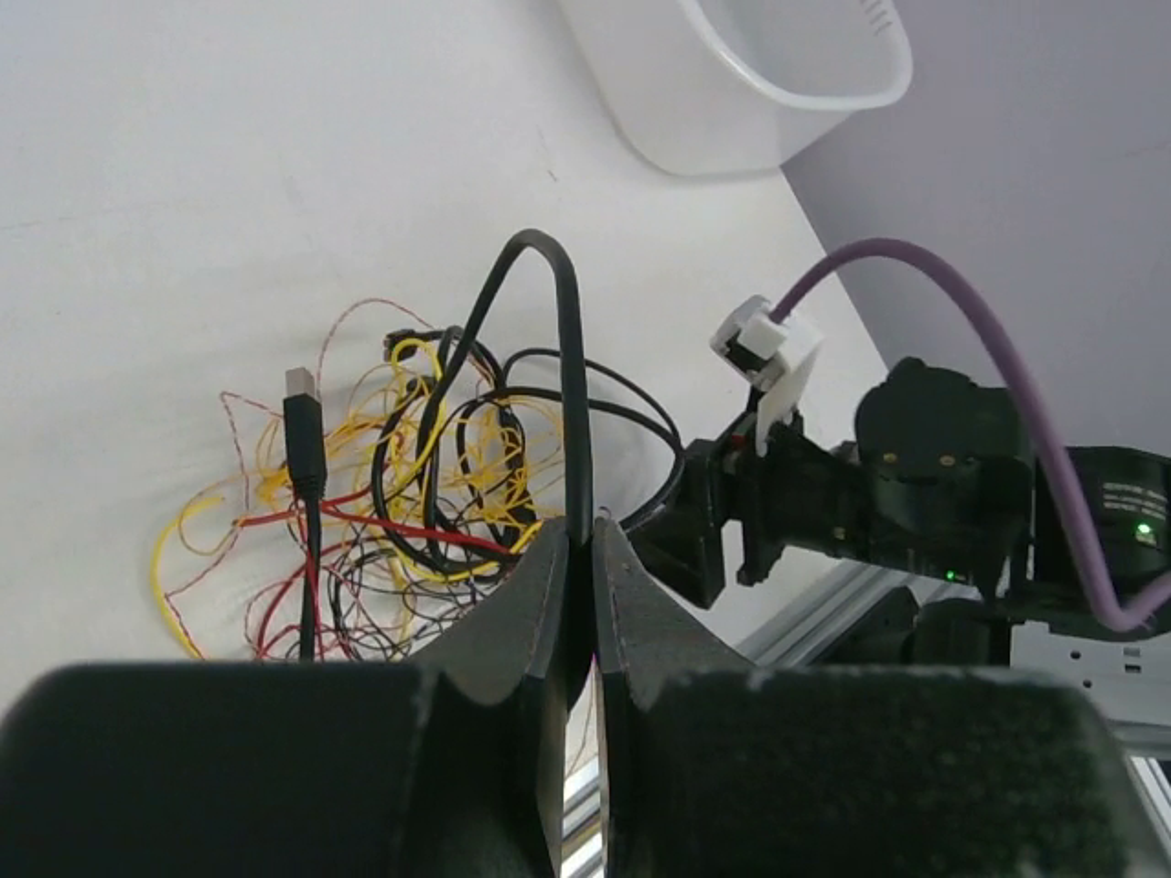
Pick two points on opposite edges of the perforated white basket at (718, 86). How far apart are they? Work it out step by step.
Real span ~ 28.9 cm
Opposite edges: (601, 87), (906, 87)
Span in the image = 906 - 601 = 305 px
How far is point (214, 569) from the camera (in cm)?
41.2
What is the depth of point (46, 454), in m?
0.392
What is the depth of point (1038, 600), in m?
0.303
